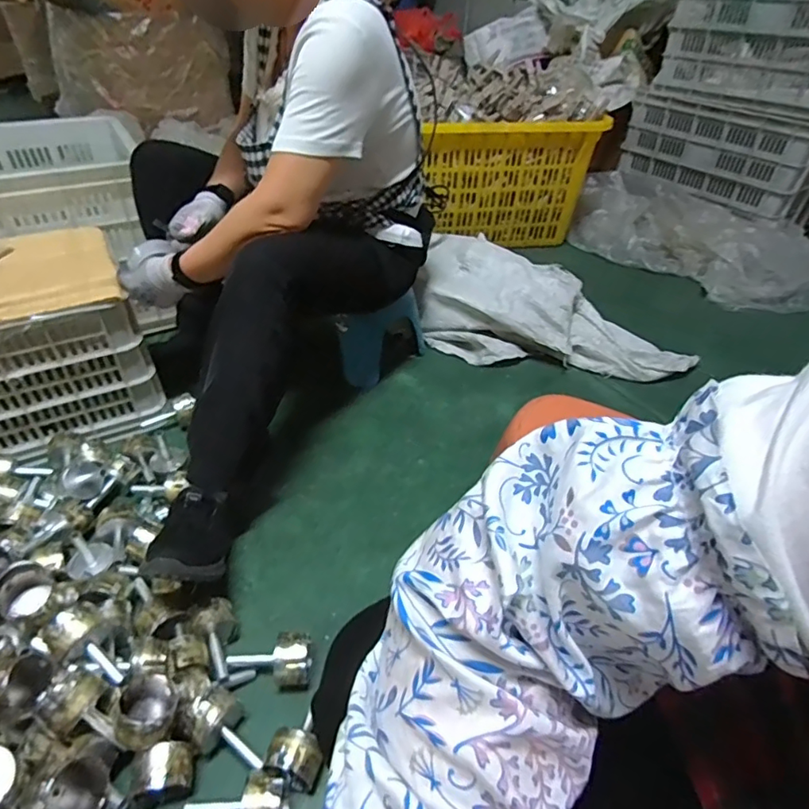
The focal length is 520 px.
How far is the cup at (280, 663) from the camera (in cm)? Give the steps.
Edge pixels: (226, 661), (312, 661)
Real size ≈ 11.4 cm
Size in the image = 312 - 226 = 86 px
Depth = focal length * real size / size in the image = 520 * 11.4 / 86 = 68.9 cm
